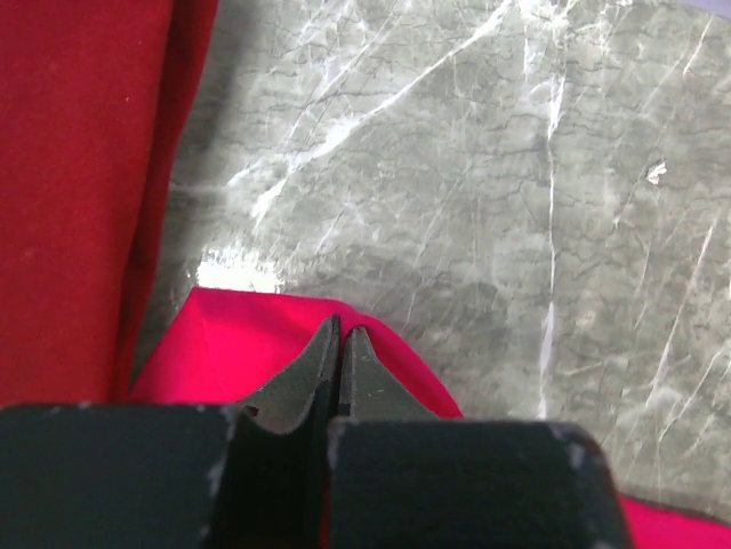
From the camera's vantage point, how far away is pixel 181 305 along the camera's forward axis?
0.189 metres

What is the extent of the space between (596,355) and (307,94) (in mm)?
181

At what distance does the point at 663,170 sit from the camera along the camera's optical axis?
21.8cm

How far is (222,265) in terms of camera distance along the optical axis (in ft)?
0.630

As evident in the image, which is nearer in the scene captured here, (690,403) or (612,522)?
(612,522)

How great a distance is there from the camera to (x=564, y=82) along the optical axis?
0.706 feet

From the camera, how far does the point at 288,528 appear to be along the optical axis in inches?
2.42

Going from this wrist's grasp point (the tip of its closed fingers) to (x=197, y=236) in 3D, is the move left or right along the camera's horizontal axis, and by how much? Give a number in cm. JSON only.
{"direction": "left", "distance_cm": 6.6}

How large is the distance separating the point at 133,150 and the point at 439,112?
133 mm

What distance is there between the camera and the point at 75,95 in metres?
0.133

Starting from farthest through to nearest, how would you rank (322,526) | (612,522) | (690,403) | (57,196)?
(690,403), (57,196), (322,526), (612,522)

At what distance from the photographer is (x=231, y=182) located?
0.194m

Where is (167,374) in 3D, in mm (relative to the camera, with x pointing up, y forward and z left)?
(-37, 171, 76)

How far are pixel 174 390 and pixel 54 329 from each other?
4.7 cm

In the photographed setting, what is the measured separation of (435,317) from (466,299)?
17 mm

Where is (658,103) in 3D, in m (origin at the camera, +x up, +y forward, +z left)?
(0.087, 0.221, -0.147)

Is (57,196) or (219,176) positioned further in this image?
(219,176)

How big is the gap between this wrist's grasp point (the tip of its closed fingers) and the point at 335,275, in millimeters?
52

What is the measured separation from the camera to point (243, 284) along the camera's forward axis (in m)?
0.193

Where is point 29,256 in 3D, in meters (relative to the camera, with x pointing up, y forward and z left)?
(0.006, 0.131, 0.099)

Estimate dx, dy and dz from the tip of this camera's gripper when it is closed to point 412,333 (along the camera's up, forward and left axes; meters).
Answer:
(-0.007, 0.051, -0.028)

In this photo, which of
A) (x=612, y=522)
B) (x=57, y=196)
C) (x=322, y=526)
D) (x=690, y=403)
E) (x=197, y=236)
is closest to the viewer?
(x=612, y=522)

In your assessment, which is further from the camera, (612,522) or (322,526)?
(322,526)

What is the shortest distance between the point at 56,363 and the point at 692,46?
1.018 feet

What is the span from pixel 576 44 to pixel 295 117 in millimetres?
143

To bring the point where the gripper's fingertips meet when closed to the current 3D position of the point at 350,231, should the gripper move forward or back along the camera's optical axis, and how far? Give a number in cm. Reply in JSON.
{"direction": "forward", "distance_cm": 5.0}

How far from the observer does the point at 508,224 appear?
209 mm
